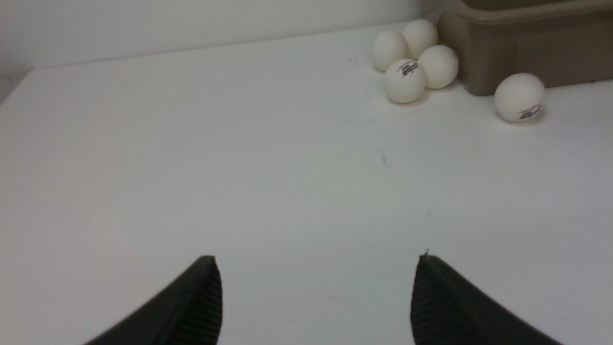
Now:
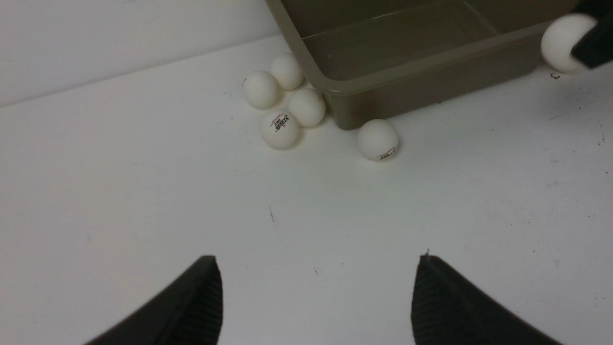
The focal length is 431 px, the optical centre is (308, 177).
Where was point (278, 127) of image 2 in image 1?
[405, 73]
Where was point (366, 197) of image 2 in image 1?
[499, 155]
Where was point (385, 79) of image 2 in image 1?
[542, 14]
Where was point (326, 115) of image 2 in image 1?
[457, 79]
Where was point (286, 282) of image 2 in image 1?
[395, 218]
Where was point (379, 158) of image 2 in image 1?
[520, 116]
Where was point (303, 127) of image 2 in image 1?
[429, 89]
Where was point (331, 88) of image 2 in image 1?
[476, 16]
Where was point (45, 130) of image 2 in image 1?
[176, 71]
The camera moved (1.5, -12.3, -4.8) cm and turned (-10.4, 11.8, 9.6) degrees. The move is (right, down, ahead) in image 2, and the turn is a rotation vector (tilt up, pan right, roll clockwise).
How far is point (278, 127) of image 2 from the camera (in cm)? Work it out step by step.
Match in image 1: (405, 73)
Lens distortion: small
Without the rotation = (405, 73) rotated by (10.4, -11.8, -9.6) degrees = (292, -19)
Disparity in y = -19 - 127 = -146 px
Pixels from centre = -19 - 177 = -196 px
Depth = (focal length * move down - pixels from centre * move ahead) / disparity = (431 * (-12.3) - (-196) * (-4.8)) / (-146) = (-5301.3 - 940.8) / (-146) = -6242.1 / (-146) = 42.8 cm
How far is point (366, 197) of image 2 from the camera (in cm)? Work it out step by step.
Match in image 1: (499, 155)
Lens distortion: small
Without the rotation = (499, 155) rotated by (10.4, -11.8, -9.6) degrees = (392, 55)
Disparity in y = 55 - 197 = -142 px
Pixels from centre = 55 - 177 = -122 px
Depth = (focal length * move down - pixels from centre * move ahead) / disparity = (431 * (-12.3) - (-122) * (-4.8)) / (-142) = (-5301.3 - 585.6) / (-142) = -5886.9 / (-142) = 41.5 cm
